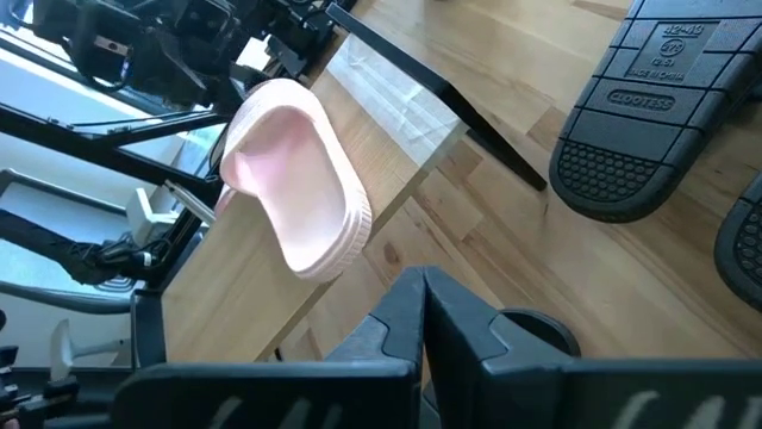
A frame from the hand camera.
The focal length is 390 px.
The planar move that aligns the end effector with the black slide at (675, 76) is 178 mm right and 53 mm up.
The remaining forward travel before the fingers are even with the black slide at (675, 76) is 172 mm.
